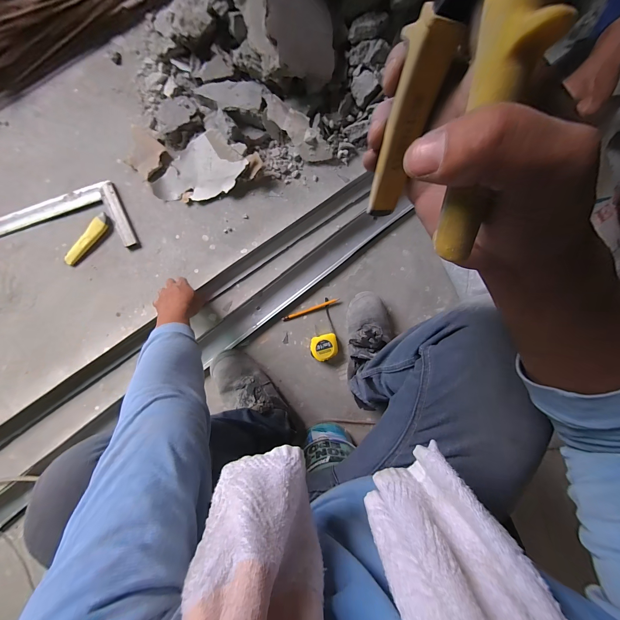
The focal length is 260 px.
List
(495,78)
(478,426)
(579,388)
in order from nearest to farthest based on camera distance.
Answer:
1. (495,78)
2. (579,388)
3. (478,426)

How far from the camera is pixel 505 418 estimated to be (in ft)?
0.881

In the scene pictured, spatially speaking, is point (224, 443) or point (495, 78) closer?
point (495, 78)

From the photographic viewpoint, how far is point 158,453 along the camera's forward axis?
244mm

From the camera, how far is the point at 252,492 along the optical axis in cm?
19.8

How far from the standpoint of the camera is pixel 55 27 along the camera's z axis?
1.926ft

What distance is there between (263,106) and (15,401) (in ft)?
3.139

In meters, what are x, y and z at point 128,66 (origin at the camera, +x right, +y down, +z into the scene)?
(-0.432, -0.582, 0.630)

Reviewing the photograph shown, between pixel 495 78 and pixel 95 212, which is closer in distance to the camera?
pixel 495 78

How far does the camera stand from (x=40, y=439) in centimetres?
69.3

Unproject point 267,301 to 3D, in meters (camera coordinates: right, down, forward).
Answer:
(-0.114, -0.022, 0.710)

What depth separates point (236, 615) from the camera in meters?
0.135

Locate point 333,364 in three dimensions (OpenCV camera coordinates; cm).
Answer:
(6.3, 14.7, 71.8)

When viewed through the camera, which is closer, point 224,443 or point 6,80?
point 224,443

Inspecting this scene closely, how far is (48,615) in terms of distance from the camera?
150 mm

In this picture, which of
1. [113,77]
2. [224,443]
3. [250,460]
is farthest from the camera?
[113,77]

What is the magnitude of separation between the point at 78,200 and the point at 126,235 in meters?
0.136

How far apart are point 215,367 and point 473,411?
1.798 ft

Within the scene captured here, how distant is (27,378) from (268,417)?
2.097 ft

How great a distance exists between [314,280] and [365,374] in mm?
289

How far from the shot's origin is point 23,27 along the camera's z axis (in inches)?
22.44

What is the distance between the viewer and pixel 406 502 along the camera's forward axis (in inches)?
8.54

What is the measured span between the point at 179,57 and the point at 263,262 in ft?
1.641
